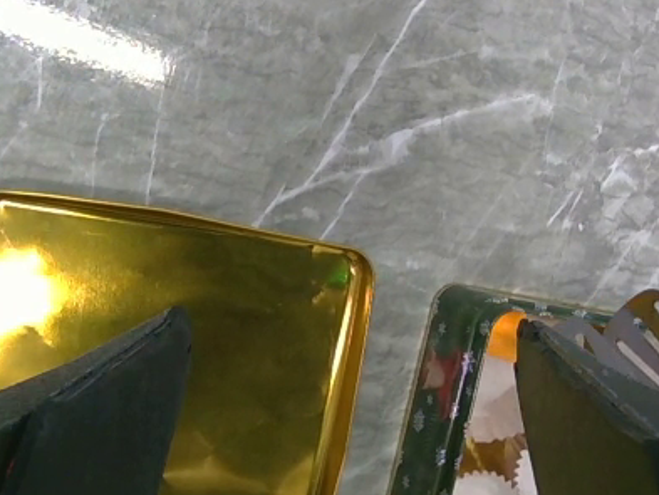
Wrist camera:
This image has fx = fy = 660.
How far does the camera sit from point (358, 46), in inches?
12.2 in or so.
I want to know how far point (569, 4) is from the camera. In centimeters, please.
34.0 cm.
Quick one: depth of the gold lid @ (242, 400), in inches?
Around 12.4 in.
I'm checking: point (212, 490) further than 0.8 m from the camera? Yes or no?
No
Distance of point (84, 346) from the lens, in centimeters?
I'd say 28.9 cm.
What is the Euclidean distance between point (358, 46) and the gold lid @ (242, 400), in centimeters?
Around 17.6 cm.
